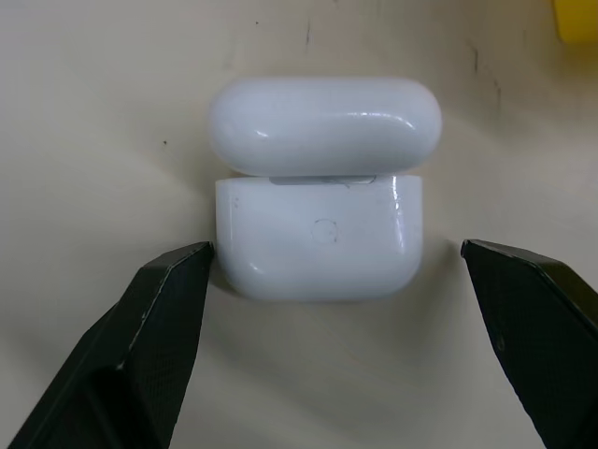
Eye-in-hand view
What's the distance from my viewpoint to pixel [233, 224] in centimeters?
8.6 cm.
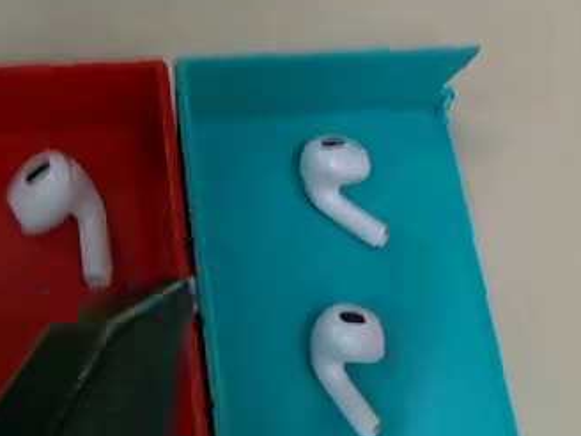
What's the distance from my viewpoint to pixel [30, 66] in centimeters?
17.7 cm.
